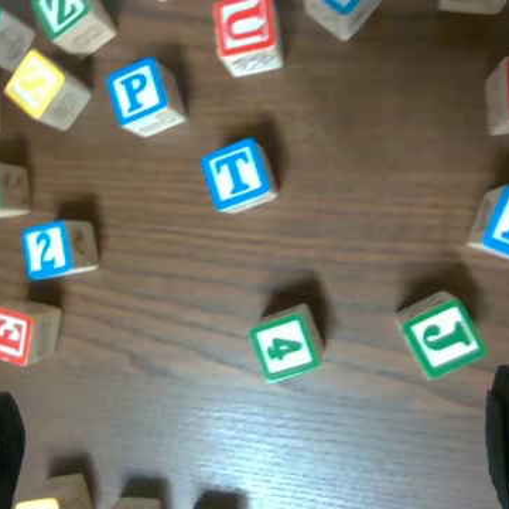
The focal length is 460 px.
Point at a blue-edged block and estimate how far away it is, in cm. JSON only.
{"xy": [235, 167], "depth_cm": 23.8}
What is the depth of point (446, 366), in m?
0.216
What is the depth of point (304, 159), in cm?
25.9
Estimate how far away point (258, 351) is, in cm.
23.8
